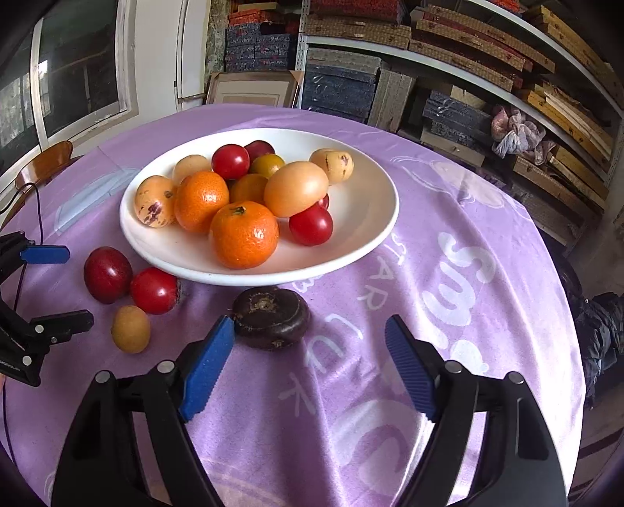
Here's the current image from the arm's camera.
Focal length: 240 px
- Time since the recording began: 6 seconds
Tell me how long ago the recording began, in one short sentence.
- The recording began 6 seconds ago.
- Give the depth of pixel (x=107, y=321) relative to the camera.
- Approx. 12.2cm.
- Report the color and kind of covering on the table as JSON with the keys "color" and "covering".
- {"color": "purple", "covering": "tablecloth"}
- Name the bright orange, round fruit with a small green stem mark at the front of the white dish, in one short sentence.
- It is a mandarin or a similar small orange citrus fruit.
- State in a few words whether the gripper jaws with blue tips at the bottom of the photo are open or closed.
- Open, with the tips apart
